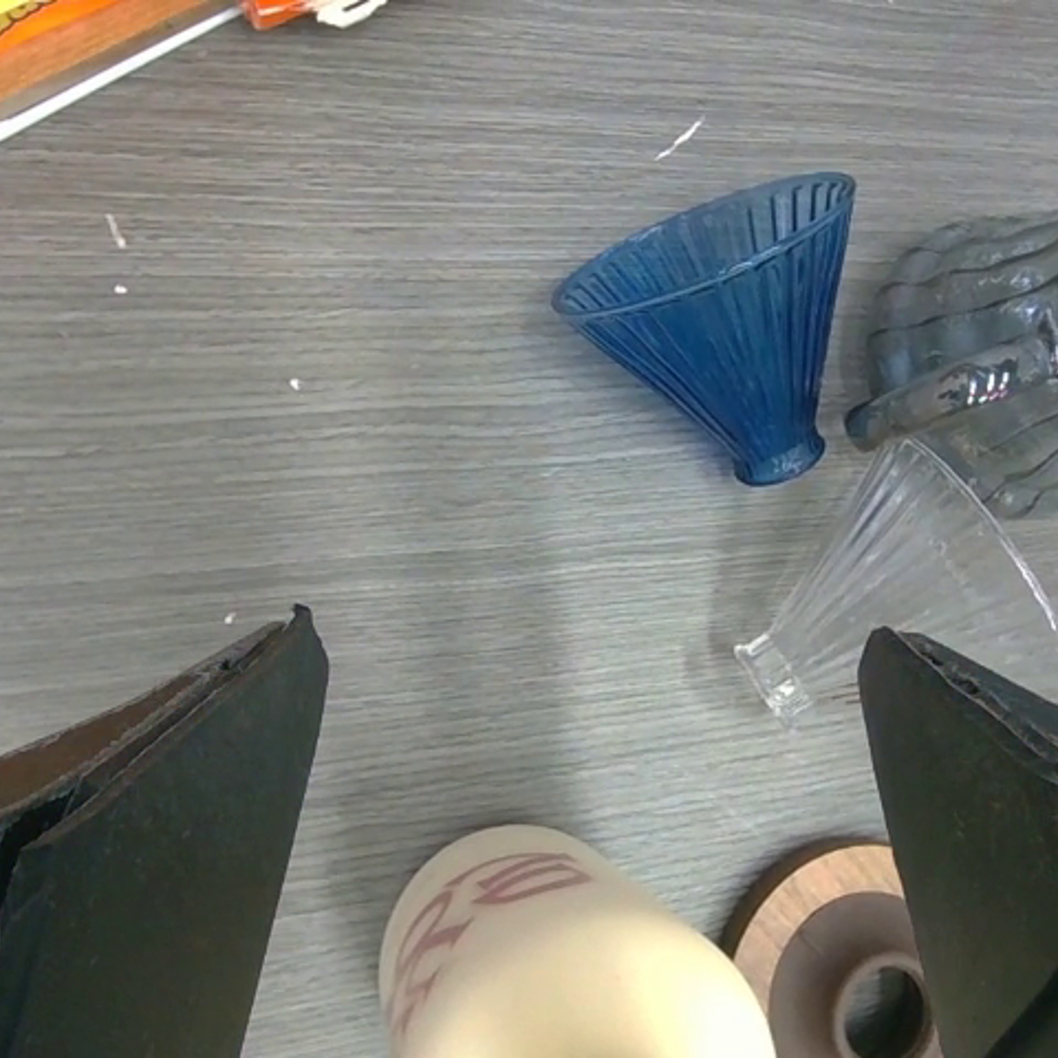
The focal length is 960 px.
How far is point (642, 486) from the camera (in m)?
0.32
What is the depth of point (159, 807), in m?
0.09
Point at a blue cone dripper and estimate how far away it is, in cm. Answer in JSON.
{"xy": [697, 303], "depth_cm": 25.9}
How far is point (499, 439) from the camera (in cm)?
30.8
